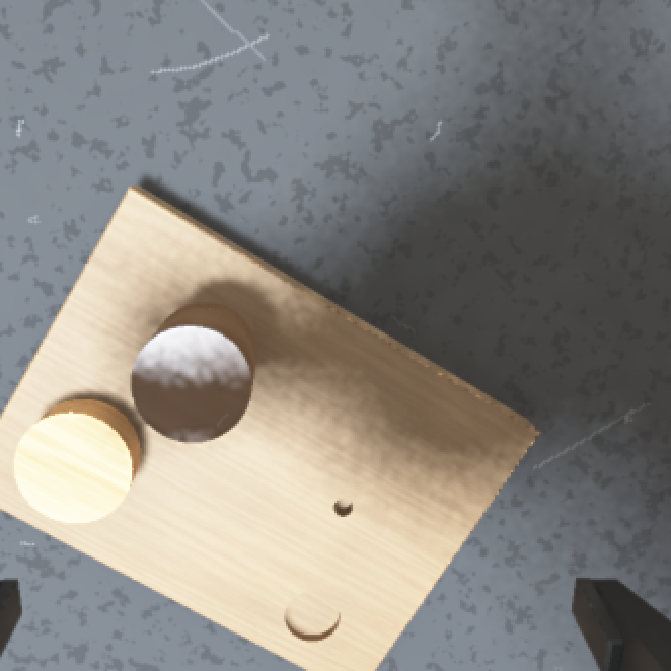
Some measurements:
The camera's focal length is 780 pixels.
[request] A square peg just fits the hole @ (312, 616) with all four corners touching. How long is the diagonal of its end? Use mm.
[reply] 15
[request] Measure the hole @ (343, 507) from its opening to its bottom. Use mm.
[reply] 5
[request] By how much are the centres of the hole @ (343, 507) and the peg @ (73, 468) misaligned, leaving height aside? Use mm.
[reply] 67
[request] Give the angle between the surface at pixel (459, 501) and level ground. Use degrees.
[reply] 0
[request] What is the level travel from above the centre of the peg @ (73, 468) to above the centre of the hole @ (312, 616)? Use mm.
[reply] 74
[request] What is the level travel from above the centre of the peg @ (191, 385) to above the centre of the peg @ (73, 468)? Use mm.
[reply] 40
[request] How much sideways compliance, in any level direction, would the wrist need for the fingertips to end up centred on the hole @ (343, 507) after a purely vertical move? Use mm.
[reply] 24
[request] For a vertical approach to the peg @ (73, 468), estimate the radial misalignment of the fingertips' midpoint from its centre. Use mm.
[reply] 53
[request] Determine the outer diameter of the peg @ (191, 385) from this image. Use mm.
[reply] 25
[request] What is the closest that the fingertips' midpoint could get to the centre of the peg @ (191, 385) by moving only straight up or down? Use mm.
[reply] 31
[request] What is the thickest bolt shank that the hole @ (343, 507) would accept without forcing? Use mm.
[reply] 5
